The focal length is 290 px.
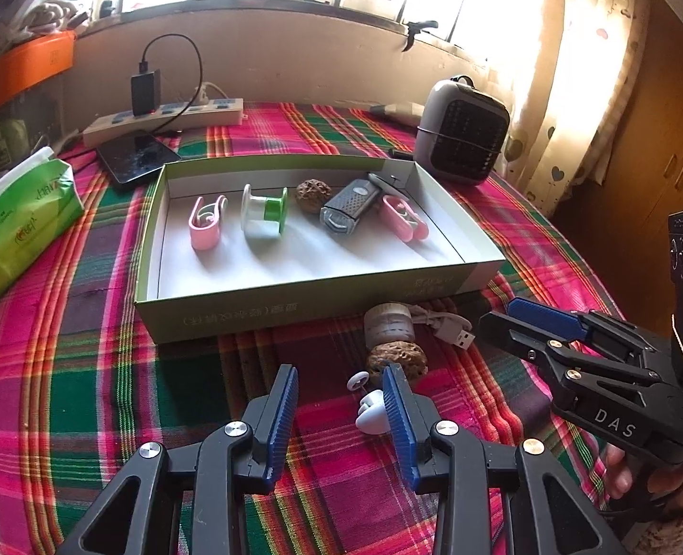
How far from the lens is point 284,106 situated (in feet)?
1.516

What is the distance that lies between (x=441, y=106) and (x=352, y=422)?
1.088 feet

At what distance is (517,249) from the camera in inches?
11.41

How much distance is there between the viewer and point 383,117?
50.5 cm

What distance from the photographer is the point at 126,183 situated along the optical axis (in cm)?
21.4

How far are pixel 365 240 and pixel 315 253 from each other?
45 millimetres

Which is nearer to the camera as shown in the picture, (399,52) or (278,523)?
(278,523)

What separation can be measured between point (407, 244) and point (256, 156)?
0.146 m

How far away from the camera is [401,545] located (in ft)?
0.299

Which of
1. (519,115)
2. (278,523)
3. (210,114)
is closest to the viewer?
(278,523)

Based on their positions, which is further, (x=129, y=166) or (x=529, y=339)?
(x=129, y=166)

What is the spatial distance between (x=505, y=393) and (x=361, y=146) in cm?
35.0

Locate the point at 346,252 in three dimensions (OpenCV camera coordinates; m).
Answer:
(0.003, -0.019, 0.215)

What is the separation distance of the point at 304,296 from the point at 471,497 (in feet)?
0.385

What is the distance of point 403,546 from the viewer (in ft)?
0.297

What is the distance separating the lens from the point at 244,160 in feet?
0.729

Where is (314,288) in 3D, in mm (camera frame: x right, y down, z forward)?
(-13, 5, 144)

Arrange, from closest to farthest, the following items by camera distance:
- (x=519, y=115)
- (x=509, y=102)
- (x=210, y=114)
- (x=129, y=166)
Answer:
(x=129, y=166), (x=210, y=114), (x=519, y=115), (x=509, y=102)

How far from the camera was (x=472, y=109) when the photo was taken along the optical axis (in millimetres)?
286

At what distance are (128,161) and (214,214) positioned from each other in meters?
0.171

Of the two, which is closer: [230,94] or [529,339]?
[529,339]

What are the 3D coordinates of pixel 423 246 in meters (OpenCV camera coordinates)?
(0.069, -0.027, 0.242)

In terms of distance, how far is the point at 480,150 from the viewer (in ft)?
1.061
